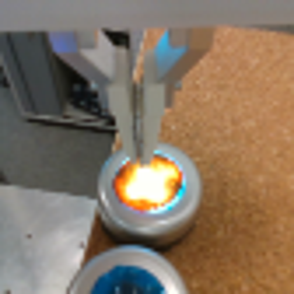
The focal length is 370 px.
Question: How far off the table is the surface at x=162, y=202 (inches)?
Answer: 1.6

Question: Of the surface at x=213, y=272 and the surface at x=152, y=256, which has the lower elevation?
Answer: surface at x=213, y=272

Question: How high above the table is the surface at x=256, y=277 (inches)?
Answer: 0.0

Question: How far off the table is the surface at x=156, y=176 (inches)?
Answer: 1.7

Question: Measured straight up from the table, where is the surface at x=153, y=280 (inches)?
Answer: 1.6

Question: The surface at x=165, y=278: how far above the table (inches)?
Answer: 1.6

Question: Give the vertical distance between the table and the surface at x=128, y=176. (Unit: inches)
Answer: 1.7

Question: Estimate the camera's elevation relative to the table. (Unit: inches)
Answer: 9.6

